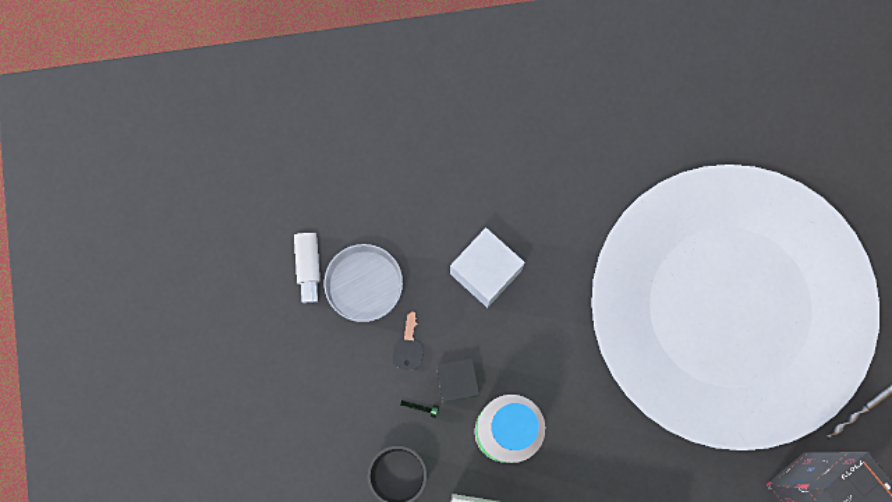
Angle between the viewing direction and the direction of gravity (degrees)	10°
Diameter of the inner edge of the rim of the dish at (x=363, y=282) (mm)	57 mm
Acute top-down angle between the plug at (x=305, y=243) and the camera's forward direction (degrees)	5°
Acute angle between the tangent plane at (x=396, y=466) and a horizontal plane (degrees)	0°
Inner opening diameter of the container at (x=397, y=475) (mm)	38 mm
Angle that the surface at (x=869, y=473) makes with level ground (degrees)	0°
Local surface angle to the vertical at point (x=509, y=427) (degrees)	90°
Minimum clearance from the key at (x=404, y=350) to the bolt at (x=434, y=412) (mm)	23 mm
